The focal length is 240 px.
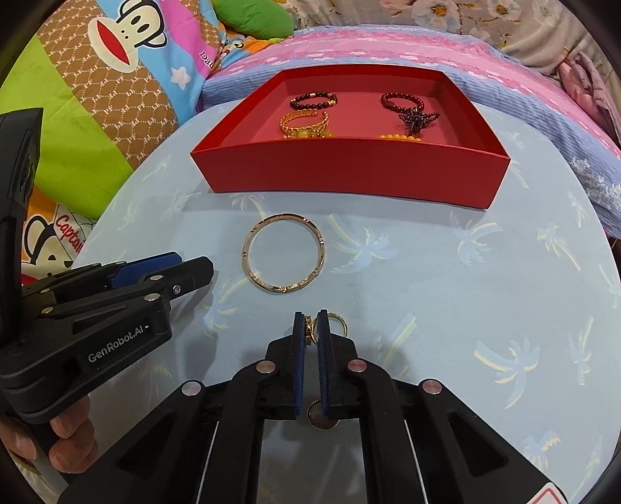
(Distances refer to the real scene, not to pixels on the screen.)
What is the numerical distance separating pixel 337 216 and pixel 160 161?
0.302 meters

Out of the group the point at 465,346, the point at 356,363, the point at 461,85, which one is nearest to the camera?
the point at 356,363

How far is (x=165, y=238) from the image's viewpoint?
0.636 feet

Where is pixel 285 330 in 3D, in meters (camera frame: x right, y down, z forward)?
(-0.015, 0.040, 0.133)

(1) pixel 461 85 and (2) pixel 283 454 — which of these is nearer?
(2) pixel 283 454

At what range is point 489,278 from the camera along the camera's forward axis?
0.124 meters

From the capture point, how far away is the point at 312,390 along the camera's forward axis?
11.3 centimetres

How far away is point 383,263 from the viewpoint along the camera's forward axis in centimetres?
14.4

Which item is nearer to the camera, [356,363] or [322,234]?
[356,363]

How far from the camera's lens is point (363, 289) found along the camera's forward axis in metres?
0.138

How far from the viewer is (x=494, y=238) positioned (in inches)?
5.38

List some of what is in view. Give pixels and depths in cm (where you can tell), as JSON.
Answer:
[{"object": "gold hoop earring", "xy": [320, 417]}, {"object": "red tray", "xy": [349, 175], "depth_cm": 16.0}, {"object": "small gold ring", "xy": [309, 330]}, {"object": "gold bangle", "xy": [283, 252]}]

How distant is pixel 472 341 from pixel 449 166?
10.9cm

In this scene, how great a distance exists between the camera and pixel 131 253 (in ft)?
0.637

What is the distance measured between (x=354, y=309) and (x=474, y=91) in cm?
42.4

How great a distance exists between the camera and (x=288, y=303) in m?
0.141

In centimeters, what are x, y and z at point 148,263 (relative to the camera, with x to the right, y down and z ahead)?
(-11.2, 0.2, 13.8)

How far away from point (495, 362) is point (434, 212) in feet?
0.363
